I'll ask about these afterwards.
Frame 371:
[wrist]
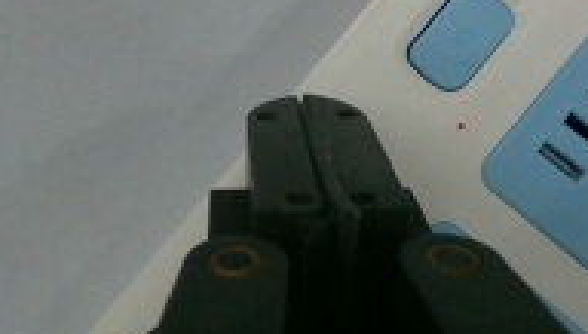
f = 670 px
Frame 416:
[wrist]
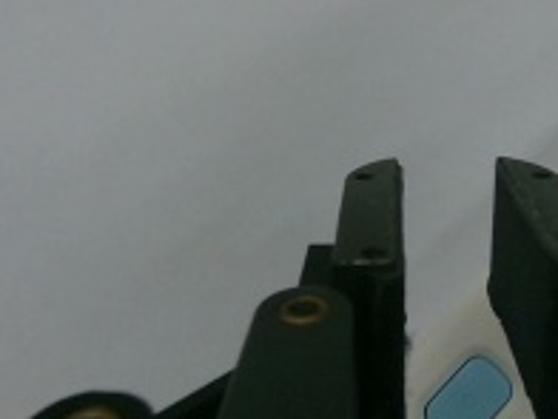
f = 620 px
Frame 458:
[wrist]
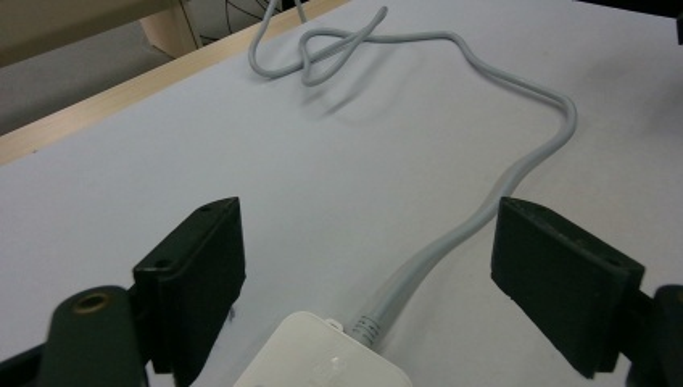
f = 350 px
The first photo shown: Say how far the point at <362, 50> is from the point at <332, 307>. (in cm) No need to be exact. 5 cm
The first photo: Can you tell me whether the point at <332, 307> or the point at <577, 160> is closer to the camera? the point at <332, 307>
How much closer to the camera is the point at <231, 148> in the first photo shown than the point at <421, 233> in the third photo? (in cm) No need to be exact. 9 cm
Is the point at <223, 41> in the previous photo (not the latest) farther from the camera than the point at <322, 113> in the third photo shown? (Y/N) N
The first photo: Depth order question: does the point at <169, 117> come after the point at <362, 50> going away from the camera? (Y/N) Y
